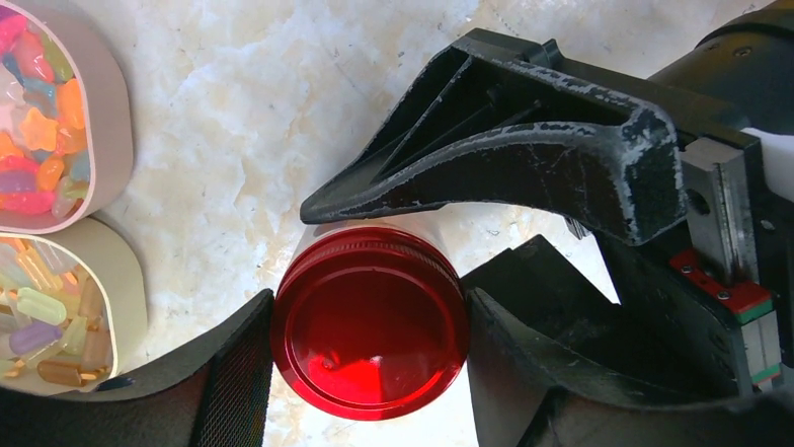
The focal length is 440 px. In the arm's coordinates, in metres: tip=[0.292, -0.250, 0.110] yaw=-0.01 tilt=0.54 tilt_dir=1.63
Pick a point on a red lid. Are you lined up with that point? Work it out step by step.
Red lid: pixel (369, 319)
Going straight down, the gripper lands at: (371, 300)
Offset right in the image ≈ 0.000 m
Offset up in the image ≈ 0.003 m
Image right, in the arm's axes = (cos(yaw), sin(yaw)) = (cos(-0.01), sin(-0.01)) = (1.000, -0.010)
Image up, in the arm's axes = (-sin(yaw), cos(yaw)) = (0.010, 1.000)
Move = offset right · image right + offset up · image up = 0.000 · (1.000, -0.010) + 0.003 · (0.010, 1.000) = (0.000, 0.003) m
Goal = tip + move = (0.292, -0.250) + (0.000, 0.003) = (0.292, -0.247) m
Length of the move = √(0.000² + 0.003²) = 0.003 m
Lined up (within 0.02 m)? 0.003 < 0.02, so yes
